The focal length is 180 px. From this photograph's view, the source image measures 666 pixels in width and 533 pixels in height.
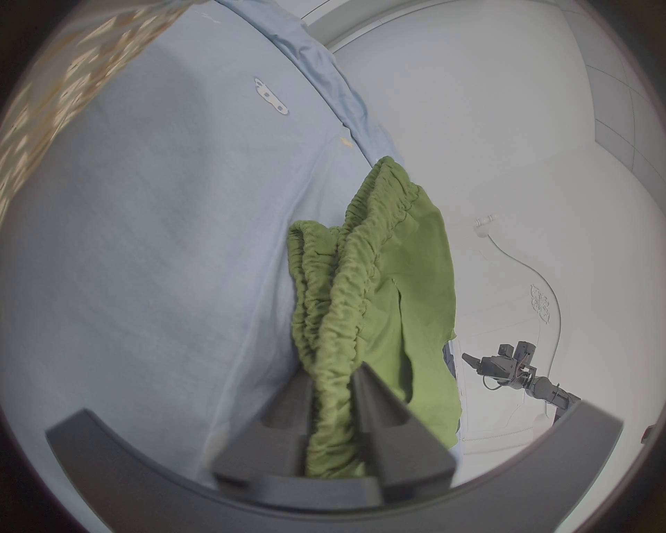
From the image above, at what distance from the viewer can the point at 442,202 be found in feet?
4.769

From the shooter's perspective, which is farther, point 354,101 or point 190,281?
point 354,101

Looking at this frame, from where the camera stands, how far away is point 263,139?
10.0cm

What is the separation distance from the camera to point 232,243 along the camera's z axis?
64mm

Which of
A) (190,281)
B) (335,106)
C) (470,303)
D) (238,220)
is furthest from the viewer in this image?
(470,303)

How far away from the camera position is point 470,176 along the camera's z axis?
1276 mm

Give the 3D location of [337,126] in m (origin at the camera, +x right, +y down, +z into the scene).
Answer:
(0.010, -0.268, 0.289)

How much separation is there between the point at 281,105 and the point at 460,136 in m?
1.633

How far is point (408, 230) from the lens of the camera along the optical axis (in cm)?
12.3

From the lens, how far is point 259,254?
74 mm

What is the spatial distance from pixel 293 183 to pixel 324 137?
139mm

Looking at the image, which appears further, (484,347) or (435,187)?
(435,187)

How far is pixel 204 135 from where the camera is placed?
63mm

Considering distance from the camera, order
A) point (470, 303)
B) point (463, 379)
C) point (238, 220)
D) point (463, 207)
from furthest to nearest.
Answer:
1. point (463, 207)
2. point (470, 303)
3. point (463, 379)
4. point (238, 220)

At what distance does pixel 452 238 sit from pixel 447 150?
74.9 centimetres

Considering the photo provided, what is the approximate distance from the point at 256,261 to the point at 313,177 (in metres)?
0.099

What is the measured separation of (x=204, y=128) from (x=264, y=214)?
0.183ft

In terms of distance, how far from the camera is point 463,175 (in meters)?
1.291

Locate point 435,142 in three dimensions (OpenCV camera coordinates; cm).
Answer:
(80.3, -97.9, 111.5)

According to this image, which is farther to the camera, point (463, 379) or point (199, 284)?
point (463, 379)

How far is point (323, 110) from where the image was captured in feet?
0.848

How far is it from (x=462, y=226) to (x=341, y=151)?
1.356m

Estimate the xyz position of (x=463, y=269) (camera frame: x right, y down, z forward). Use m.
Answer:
(0.851, 0.012, 1.013)
